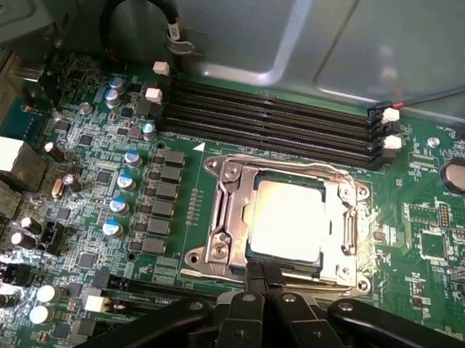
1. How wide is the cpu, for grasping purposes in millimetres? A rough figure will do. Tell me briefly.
Around 41 millimetres across.
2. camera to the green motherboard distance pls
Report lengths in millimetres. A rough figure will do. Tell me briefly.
I'd estimate 199 millimetres.
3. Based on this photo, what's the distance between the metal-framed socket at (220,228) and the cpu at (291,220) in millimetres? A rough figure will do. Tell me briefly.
They're about 39 millimetres apart.
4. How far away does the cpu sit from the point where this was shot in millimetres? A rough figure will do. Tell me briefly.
181 millimetres or so.
